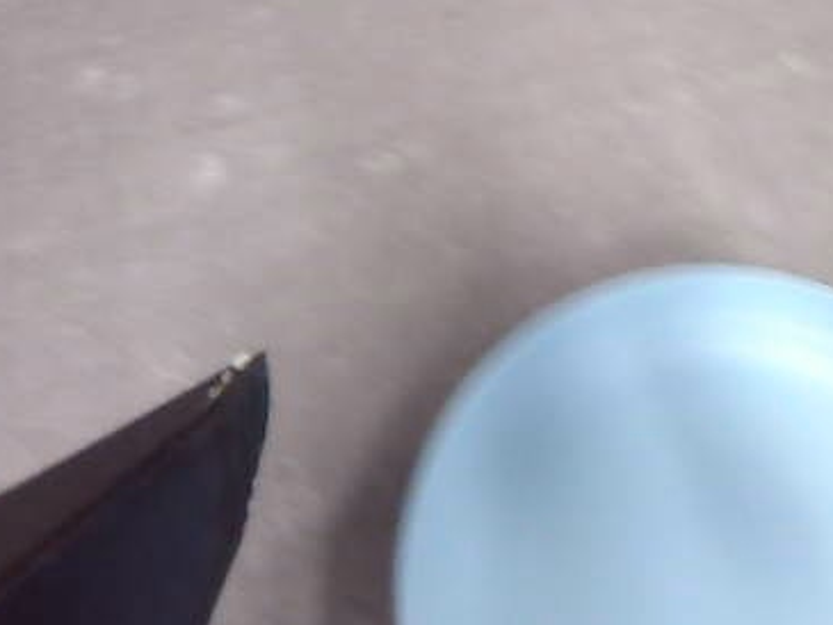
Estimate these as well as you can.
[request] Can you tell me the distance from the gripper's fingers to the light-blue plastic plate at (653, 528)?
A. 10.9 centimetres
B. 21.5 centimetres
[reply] B
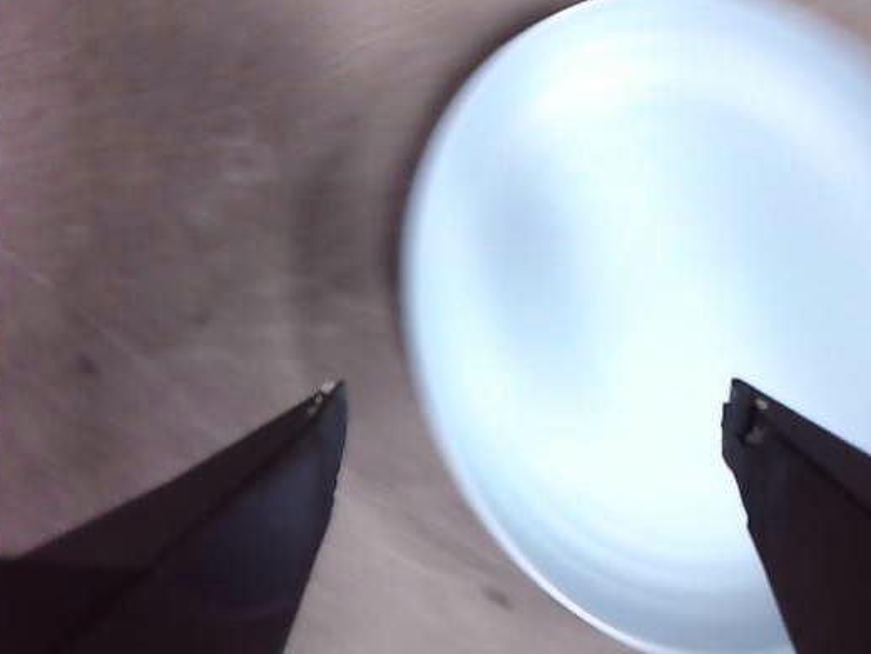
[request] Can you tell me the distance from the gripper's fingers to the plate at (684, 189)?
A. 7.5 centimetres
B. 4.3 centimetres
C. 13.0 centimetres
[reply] C
